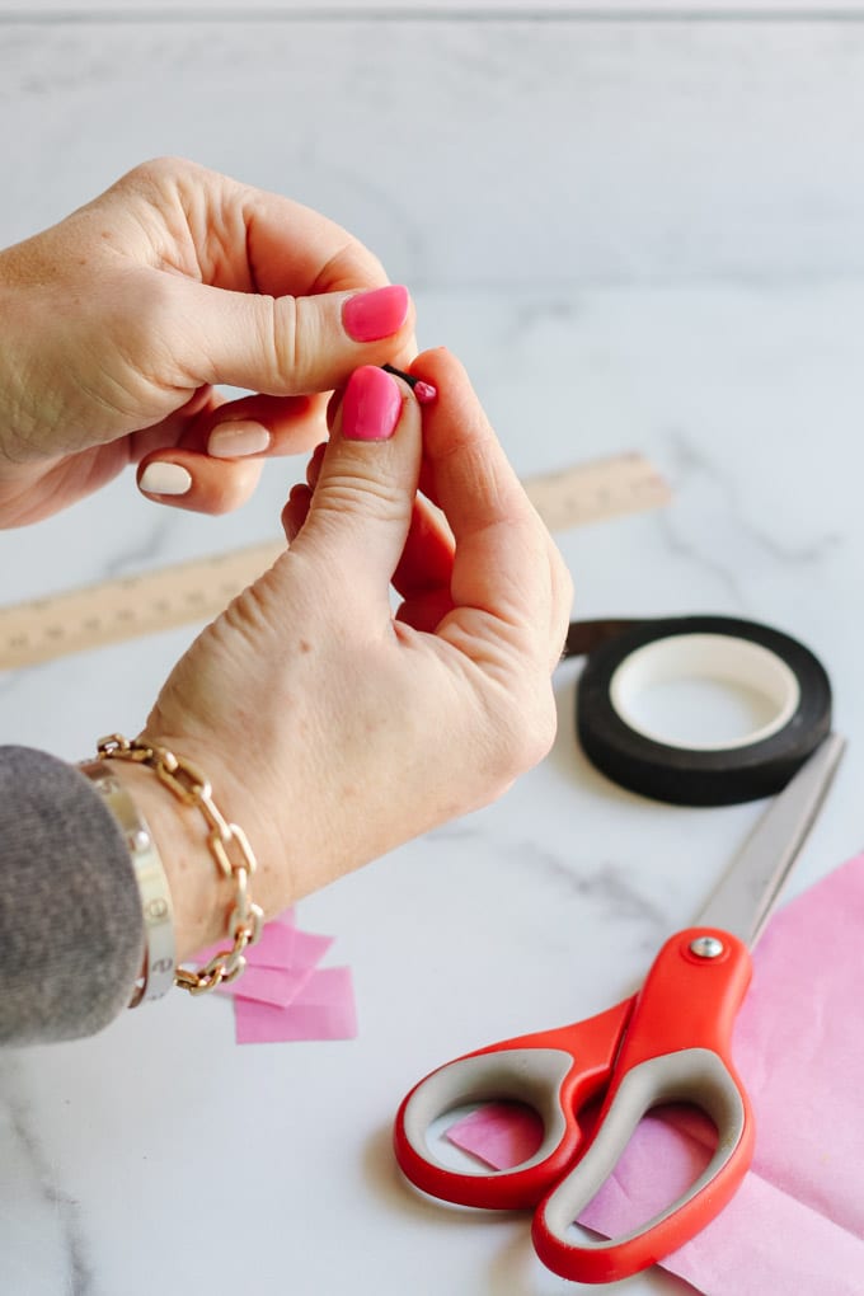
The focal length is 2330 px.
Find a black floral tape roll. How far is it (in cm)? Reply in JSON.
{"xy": [714, 662], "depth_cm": 84.9}
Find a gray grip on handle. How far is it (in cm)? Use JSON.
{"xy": [623, 1121], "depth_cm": 64.8}
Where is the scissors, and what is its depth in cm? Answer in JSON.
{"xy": [627, 1067], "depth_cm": 66.5}
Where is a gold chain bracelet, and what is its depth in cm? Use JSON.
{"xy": [217, 845], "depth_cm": 59.3}
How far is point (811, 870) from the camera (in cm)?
76.5
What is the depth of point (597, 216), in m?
1.10
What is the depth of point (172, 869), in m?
0.59
